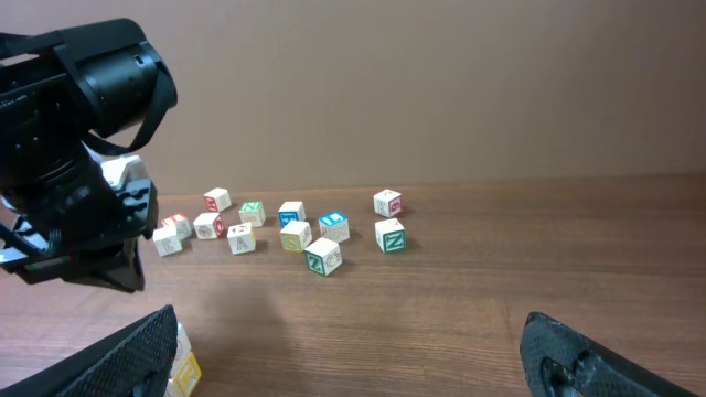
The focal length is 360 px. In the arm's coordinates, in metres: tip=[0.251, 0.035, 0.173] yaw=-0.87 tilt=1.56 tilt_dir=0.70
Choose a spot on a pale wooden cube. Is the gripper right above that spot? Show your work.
Pale wooden cube: pixel (388, 199)
Going straight down, the gripper lands: below the image
Error right in the image ≈ 0.038 m
Error up in the image ≈ 0.398 m
Image right, in the arm's axes = (cos(yaw), sin(yaw)) = (cos(-0.87), sin(-0.87)) = (0.645, -0.764)
Image up, in the arm's axes = (-sin(yaw), cos(yaw)) = (0.764, 0.645)
Move = error right × image right + error up × image up = 0.038 × (0.645, -0.764) + 0.398 × (0.764, 0.645) = (0.329, 0.228) m
New position = tip + move = (0.251, 0.035) + (0.329, 0.228) = (0.580, 0.263) m
Distance to move = √(0.329² + 0.228²) = 0.400 m
Lined up (within 0.02 m)? 0.400 ≥ 0.02, so no
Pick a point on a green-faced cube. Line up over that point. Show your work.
Green-faced cube: pixel (322, 253)
Going straight down, the gripper lands: below the image
Error right in the image ≈ -0.050 m
Error up in the image ≈ 0.275 m
Image right, in the arm's axes = (cos(yaw), sin(yaw)) = (cos(-0.87), sin(-0.87)) = (0.645, -0.764)
Image up, in the arm's axes = (-sin(yaw), cos(yaw)) = (0.764, 0.645)
Move = error right × image right + error up × image up = -0.050 × (0.645, -0.764) + 0.275 × (0.764, 0.645) = (0.178, 0.216) m
New position = tip + move = (0.251, 0.035) + (0.178, 0.216) = (0.429, 0.251) m
Distance to move = √(0.178² + 0.216²) = 0.280 m
Already lined up (within 0.02 m)? 0.280 ≥ 0.02, so no
